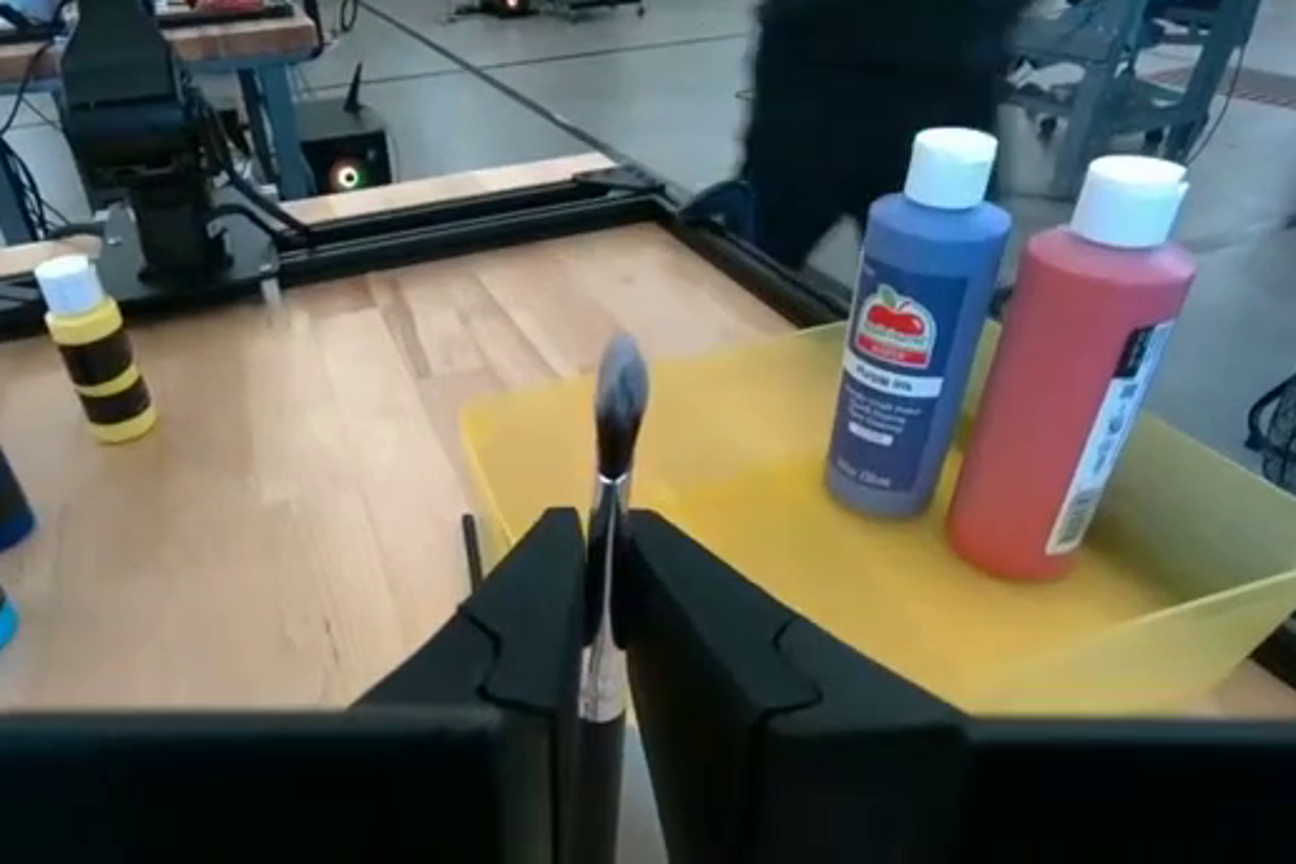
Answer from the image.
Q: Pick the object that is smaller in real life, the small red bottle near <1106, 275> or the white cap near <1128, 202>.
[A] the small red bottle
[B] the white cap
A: B
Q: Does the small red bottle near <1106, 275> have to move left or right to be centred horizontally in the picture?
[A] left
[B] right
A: A
